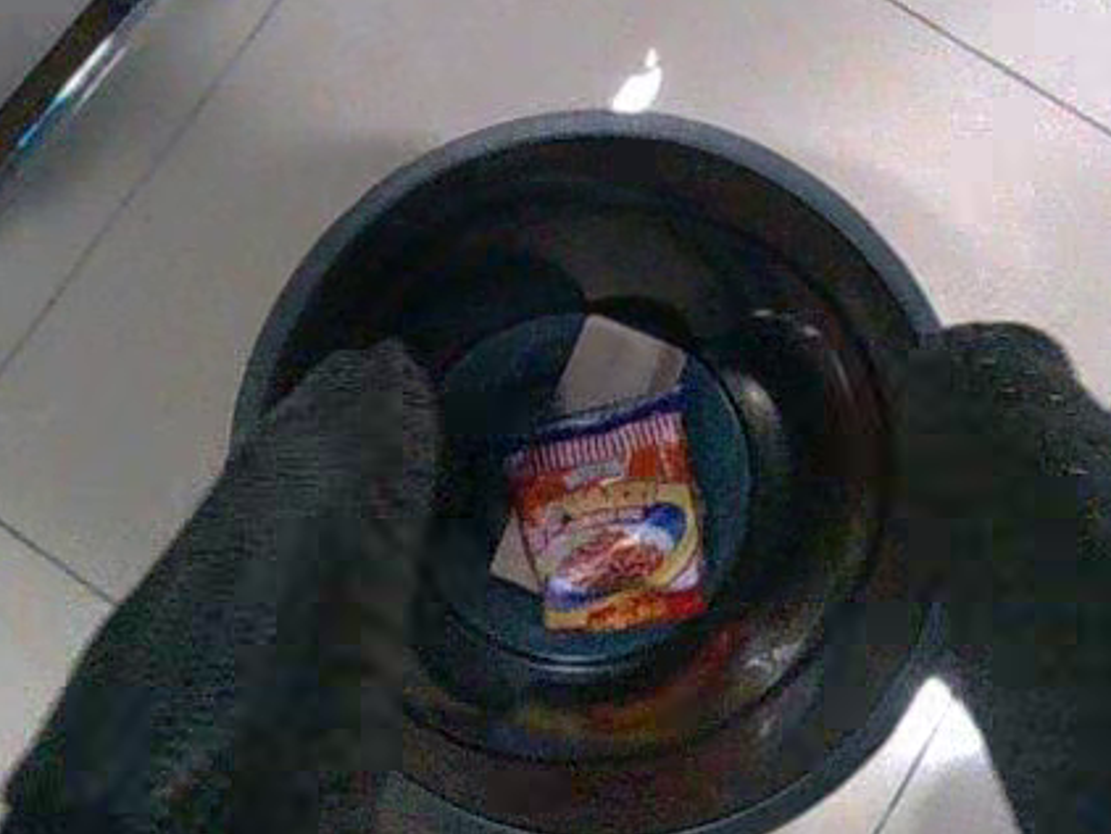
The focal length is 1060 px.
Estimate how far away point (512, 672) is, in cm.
57.0
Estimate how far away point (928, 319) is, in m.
0.373
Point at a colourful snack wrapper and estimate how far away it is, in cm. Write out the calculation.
Location: (604, 490)
Edges: (590, 415), (627, 627)
Span in the image = √((627 - 590)² + (627 - 415)²) = 215 px
Physical span ≈ 12.1 cm
Distance from the camera = focal length × physical span / span in the image = 1060 × 12.1 / 215 = 59.7 cm
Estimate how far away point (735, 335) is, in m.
0.565
